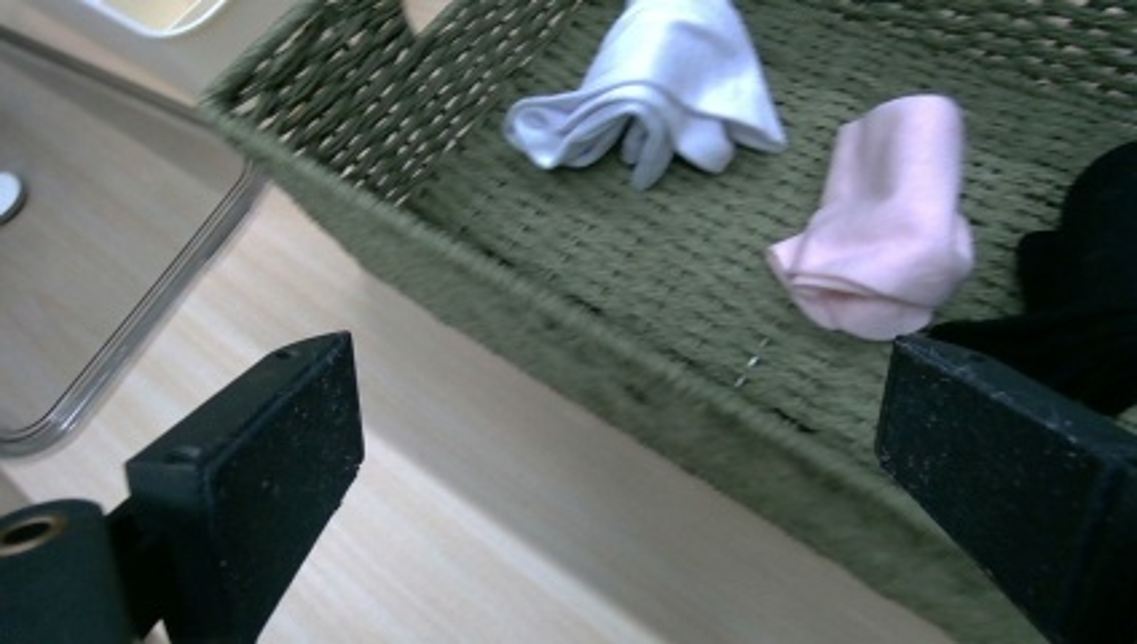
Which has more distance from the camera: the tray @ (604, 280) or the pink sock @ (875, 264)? The tray
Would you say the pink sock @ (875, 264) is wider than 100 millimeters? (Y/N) N
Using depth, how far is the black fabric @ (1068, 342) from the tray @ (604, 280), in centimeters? ~17.3 centimeters
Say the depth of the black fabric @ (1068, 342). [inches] ~7.7 inches
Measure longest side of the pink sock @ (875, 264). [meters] ~0.096 meters
